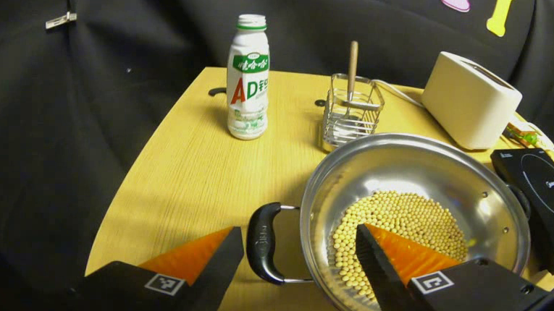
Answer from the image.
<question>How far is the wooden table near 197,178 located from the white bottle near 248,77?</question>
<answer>0.157 m.</answer>
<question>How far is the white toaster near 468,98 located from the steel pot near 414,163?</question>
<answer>0.244 m.</answer>
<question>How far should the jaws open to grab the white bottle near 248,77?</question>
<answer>0.054 m.</answer>
